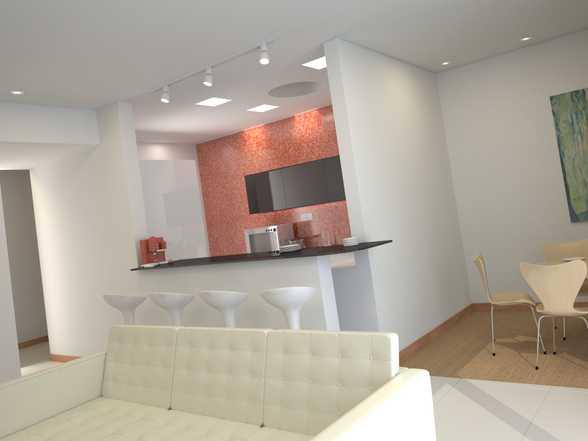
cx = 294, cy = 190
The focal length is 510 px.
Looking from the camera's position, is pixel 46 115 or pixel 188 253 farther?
pixel 188 253

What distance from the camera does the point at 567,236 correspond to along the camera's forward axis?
598 cm

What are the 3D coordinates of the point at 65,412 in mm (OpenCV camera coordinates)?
(-1550, 1505, 3444)

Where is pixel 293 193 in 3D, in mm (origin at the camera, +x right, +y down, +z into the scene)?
(-4, 43, 7961)

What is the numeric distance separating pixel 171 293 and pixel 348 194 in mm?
1918

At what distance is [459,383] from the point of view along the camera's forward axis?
13.7 ft

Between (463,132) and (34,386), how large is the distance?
554cm

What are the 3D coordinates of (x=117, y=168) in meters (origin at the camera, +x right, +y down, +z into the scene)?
(-2.11, -0.26, 6.08)

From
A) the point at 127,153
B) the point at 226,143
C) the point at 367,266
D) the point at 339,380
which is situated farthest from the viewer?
the point at 226,143

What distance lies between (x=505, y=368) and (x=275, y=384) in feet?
8.41

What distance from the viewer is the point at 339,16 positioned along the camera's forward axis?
4390mm

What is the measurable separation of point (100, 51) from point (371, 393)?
3589mm

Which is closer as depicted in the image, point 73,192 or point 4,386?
point 4,386

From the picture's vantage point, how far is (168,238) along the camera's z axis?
21.4 feet

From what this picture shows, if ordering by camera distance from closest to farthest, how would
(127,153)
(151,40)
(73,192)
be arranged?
(151,40), (127,153), (73,192)

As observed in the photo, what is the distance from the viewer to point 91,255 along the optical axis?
21.3 feet

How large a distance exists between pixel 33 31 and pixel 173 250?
134 inches

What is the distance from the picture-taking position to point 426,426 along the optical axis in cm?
232

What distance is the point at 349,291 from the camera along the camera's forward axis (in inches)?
194

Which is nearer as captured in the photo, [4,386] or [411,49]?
[4,386]

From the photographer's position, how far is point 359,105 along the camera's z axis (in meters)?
5.05

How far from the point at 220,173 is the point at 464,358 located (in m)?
5.80

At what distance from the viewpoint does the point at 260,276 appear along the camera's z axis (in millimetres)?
4762
